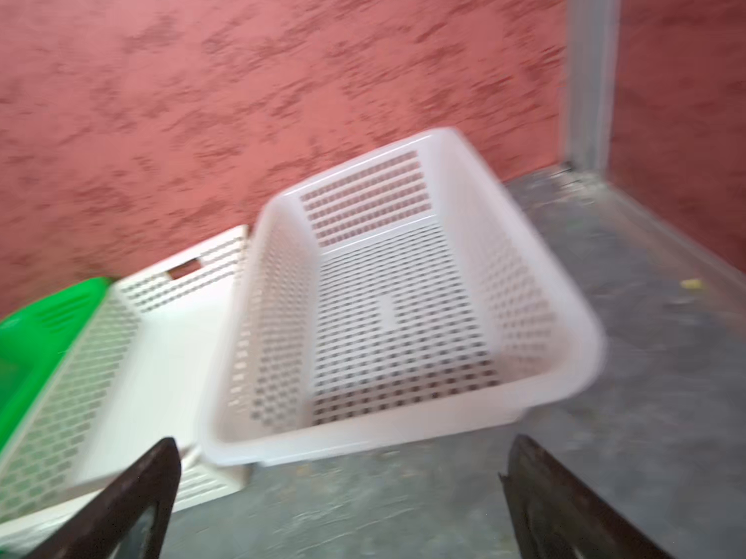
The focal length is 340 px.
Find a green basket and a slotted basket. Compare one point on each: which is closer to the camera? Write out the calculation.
Green basket: pixel (17, 357), depth ≈ 58.9 cm
Slotted basket: pixel (412, 322), depth ≈ 35.5 cm
Depths: 35.5 < 58.9
Closer to the camera: slotted basket
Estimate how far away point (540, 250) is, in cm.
22.3
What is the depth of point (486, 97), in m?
0.431
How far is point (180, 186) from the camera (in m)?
0.476
